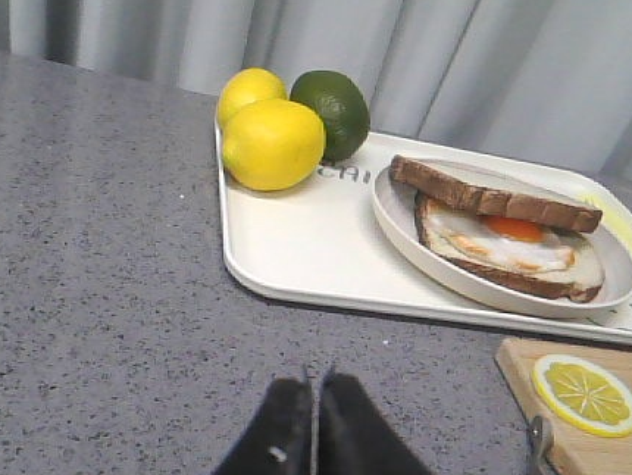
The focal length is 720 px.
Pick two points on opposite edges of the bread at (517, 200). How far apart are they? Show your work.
Actual span ≈ 15.3 cm
Edge pixels: (391, 169), (599, 221)
Span in pixels = √((599 − 391)² + (221 − 169)²) = 214 px
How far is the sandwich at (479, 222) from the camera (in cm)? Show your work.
Actual span ≈ 14.3 cm
Edge pixels: (414, 200), (601, 263)
Span in pixels = √((601 − 414)² + (263 − 200)²) = 197 px
Depth = focal length × actual span ÷ span in pixels = 720 × 14.3 ÷ 197 = 52.3 cm
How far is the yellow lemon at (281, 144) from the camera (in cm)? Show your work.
Actual span ≈ 7.4 cm
Edge pixels: (222, 144), (324, 144)
Span in pixels = 324 − 222 = 102 px
Depth = focal length × actual span ÷ span in pixels = 720 × 7.4 ÷ 102 = 52.2 cm
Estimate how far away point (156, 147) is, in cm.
55.2
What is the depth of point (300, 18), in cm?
66.8
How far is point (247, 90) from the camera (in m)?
0.558
